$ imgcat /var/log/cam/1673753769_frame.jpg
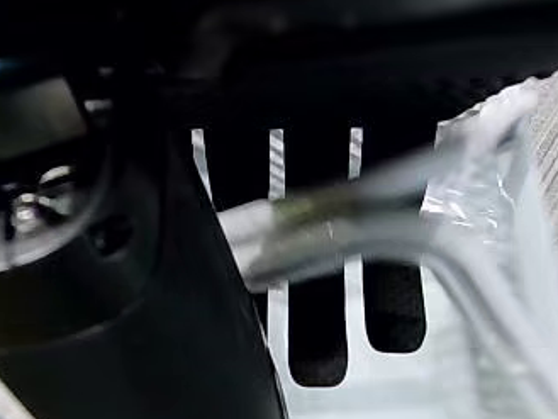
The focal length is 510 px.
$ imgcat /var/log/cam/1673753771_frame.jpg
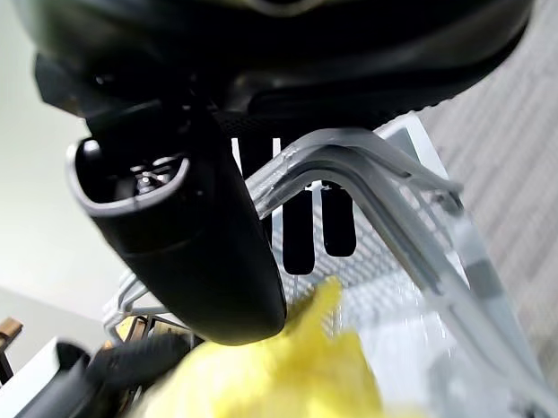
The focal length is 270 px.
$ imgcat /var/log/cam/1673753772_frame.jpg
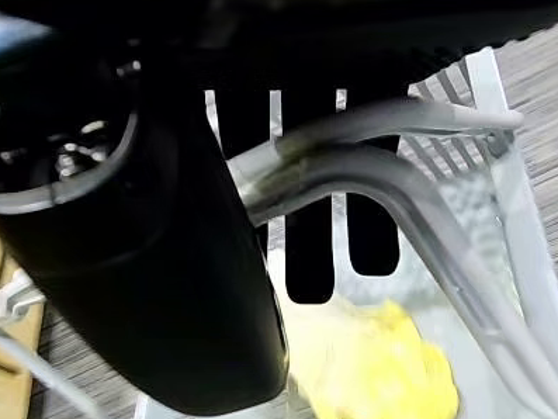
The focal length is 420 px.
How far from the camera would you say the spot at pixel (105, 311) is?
~6.2 cm

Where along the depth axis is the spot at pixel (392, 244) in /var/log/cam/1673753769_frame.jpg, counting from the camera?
~9.7 cm

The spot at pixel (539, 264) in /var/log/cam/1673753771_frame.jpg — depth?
~60.1 cm

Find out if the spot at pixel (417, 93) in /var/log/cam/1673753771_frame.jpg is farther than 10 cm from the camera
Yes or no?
No

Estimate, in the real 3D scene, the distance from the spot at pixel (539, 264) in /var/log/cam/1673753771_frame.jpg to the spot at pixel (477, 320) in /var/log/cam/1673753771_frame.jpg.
~72.4 cm

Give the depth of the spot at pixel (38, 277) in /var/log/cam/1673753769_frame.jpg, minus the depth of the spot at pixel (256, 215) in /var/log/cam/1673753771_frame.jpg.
-2.4 cm

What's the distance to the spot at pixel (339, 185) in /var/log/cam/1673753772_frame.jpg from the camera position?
~9.1 cm

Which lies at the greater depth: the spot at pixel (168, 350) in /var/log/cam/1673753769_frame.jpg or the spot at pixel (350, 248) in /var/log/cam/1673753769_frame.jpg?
The spot at pixel (350, 248) in /var/log/cam/1673753769_frame.jpg

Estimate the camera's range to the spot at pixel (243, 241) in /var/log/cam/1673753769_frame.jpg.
~9.2 cm

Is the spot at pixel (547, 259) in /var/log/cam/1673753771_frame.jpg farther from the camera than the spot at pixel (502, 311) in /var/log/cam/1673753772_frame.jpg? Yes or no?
Yes

